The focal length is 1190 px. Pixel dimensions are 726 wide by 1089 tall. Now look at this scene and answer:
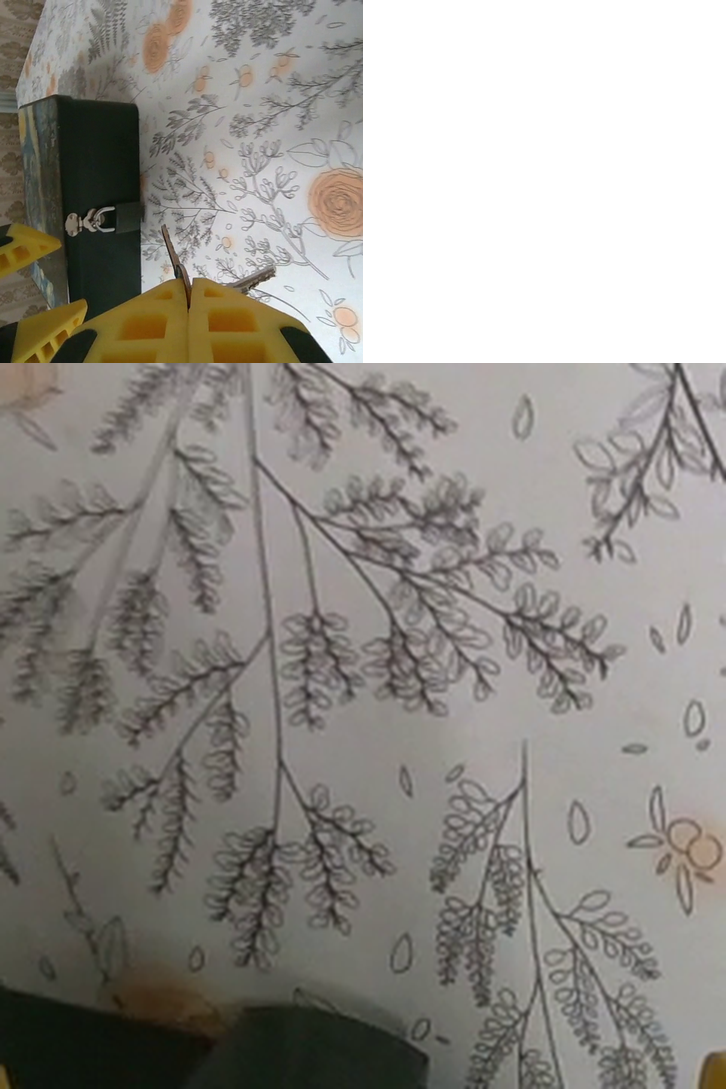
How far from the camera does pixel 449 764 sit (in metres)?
0.19

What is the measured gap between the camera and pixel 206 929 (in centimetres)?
20.5

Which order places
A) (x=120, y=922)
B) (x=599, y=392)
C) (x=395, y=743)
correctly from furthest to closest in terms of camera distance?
(x=120, y=922), (x=395, y=743), (x=599, y=392)

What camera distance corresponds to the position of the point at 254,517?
186 mm

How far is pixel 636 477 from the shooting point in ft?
0.56

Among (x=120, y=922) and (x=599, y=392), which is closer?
(x=599, y=392)

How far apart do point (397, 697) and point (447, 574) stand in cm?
2.1

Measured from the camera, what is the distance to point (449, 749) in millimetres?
186

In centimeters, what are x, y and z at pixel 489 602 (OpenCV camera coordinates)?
(1.9, -1.9, 17.9)

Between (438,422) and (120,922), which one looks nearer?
(438,422)

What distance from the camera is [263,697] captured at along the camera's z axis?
0.631 ft

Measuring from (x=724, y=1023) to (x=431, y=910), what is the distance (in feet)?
0.16

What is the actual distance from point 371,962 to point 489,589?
0.07m

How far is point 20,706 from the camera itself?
0.20m

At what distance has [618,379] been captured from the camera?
0.548ft

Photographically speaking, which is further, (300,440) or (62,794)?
(62,794)

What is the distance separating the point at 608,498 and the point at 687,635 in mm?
23

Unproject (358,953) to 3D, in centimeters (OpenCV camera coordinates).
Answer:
(-0.1, 3.7, 19.8)

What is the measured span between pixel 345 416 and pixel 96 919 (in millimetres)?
98

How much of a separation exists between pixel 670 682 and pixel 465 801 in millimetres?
36

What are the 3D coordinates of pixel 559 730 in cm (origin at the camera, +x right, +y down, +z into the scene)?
(3.0, 0.1, 18.1)

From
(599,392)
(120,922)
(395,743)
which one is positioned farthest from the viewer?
(120,922)

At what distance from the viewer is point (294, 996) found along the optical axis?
20.3cm
